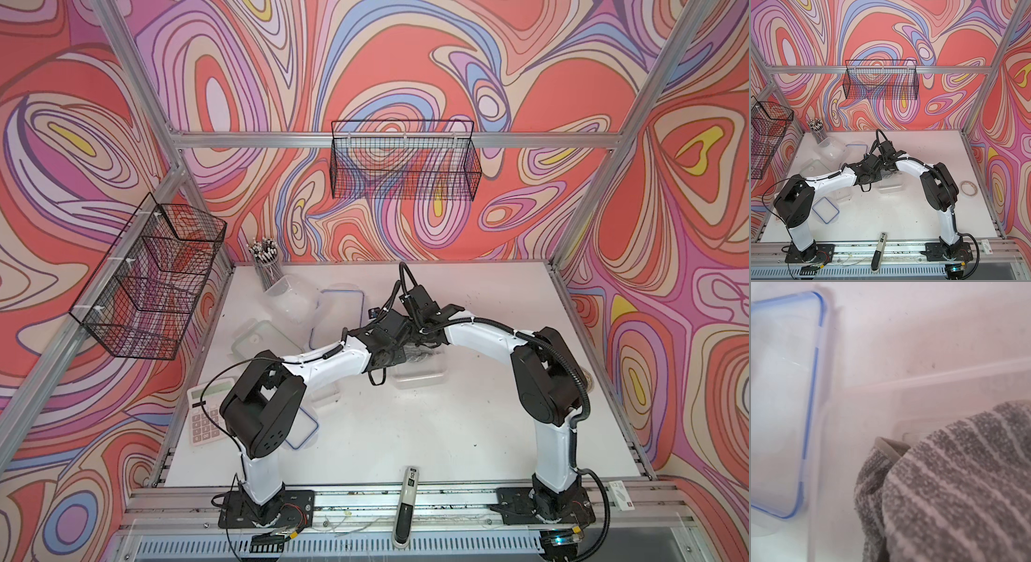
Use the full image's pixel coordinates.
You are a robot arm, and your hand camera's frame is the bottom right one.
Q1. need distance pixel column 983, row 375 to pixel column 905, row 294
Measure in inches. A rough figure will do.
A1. 4 in

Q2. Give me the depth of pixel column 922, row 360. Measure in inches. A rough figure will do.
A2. 6 in

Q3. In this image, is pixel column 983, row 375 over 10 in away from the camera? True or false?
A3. False

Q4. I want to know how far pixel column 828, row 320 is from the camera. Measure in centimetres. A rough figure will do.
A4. 20 cm

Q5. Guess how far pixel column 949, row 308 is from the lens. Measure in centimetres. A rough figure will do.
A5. 15 cm

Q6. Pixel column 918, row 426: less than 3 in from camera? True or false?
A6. False

